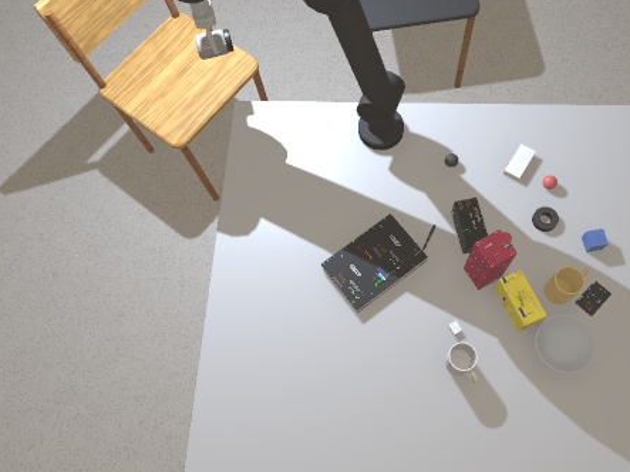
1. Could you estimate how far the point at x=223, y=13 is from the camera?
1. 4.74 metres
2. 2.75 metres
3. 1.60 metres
2
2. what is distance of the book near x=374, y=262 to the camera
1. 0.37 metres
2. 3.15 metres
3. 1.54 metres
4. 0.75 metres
3
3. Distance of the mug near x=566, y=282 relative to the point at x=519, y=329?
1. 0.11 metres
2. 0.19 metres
2
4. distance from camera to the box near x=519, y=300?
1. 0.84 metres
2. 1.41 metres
2
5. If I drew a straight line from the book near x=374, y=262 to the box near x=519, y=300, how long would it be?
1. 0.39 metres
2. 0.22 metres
1
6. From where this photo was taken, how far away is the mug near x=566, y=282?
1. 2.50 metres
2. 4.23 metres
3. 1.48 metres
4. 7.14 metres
3
